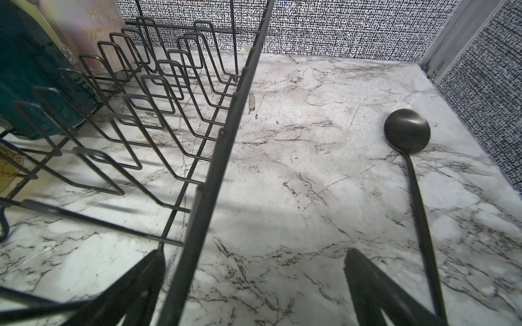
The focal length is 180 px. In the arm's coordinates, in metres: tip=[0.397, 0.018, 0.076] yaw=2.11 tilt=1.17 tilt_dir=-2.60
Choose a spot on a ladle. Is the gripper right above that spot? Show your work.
Ladle: pixel (407, 131)
Going straight down, the gripper lands at: (255, 283)
Error right in the image ≈ 0.174 m
Error up in the image ≈ 0.137 m
Image right, in the arm's axes = (cos(yaw), sin(yaw)) = (cos(2.11), sin(2.11)) = (-0.513, 0.858)
Image up, in the arm's axes = (-sin(yaw), cos(yaw)) = (-0.858, -0.513)
Move = error right × image right + error up × image up = 0.174 × (-0.513, 0.858) + 0.137 × (-0.858, -0.513) = (-0.207, 0.079) m
Target = tip + move = (0.397, 0.018) + (-0.207, 0.079) = (0.190, 0.097) m
Distance to move = √((-0.207)² + 0.079²) = 0.222 m
Lined up (within 0.02 m)? 0.222 ≥ 0.02, so no
